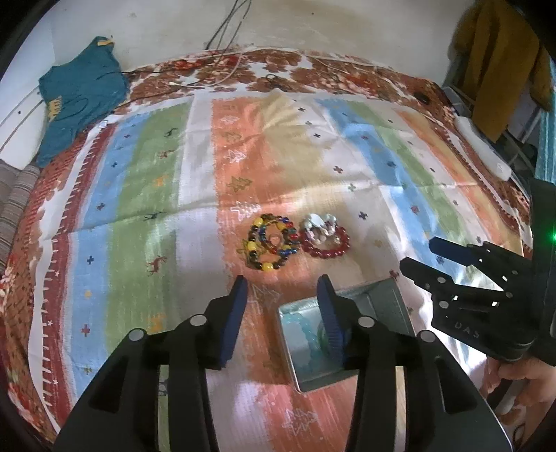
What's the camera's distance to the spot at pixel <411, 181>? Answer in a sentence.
Seen from the camera, the spot at pixel <411, 181> lies at a depth of 0.410 m.

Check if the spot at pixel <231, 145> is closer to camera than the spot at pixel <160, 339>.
no

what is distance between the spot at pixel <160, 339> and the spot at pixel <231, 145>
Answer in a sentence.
The straight-line distance between the spot at pixel <160, 339> and the spot at pixel <231, 145> is 0.391 m.

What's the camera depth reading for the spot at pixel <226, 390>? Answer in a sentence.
From the viewpoint of this photo, the spot at pixel <226, 390> is 0.179 m away.

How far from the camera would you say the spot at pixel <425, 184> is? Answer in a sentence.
The estimated depth of the spot at pixel <425, 184> from the camera is 0.418 m.

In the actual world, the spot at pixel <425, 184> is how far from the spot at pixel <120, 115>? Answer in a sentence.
The vector from the spot at pixel <425, 184> to the spot at pixel <120, 115> has a length of 0.873 m.

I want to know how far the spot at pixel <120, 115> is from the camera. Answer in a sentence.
From the lens, the spot at pixel <120, 115> is about 0.445 m away.

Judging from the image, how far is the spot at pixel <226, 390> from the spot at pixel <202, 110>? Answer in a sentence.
The straight-line distance between the spot at pixel <226, 390> and the spot at pixel <202, 110> is 0.570 m.

